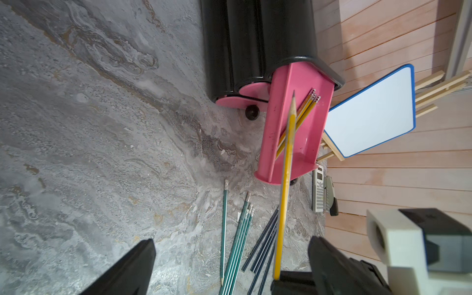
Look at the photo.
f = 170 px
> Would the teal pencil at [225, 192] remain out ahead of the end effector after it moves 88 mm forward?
Yep
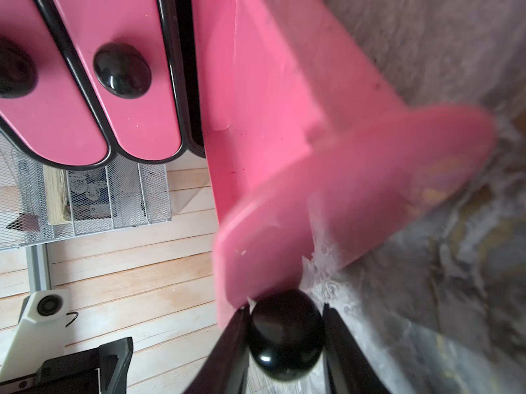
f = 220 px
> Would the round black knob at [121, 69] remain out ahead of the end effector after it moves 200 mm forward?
Nope
